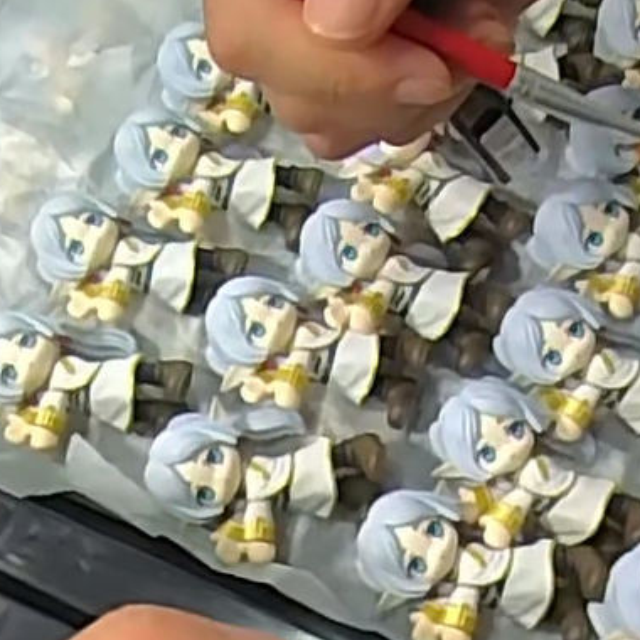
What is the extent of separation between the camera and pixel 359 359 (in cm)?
31.2

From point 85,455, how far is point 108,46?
150 millimetres

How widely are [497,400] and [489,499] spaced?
0.087ft

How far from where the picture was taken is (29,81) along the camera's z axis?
383 mm

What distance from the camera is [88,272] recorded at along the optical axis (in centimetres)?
33.4

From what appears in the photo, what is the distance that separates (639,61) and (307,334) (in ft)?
0.454

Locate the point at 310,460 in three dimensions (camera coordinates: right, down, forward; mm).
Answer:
(-2, 38, 303)

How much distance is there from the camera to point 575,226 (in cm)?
31.1

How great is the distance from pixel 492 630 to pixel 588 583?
29mm

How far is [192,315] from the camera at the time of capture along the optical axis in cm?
34.2

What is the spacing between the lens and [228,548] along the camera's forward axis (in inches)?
11.87

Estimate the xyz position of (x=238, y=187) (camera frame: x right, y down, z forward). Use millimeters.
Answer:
(-24, -40, 337)

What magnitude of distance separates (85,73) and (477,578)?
21.7 cm

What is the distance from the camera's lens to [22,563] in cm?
25.6

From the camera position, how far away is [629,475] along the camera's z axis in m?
0.311

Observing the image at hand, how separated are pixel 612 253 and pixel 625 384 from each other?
0.128 feet

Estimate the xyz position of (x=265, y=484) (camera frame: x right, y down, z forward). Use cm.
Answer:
(-1.4, 4.3, 29.8)

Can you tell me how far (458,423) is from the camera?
294 mm
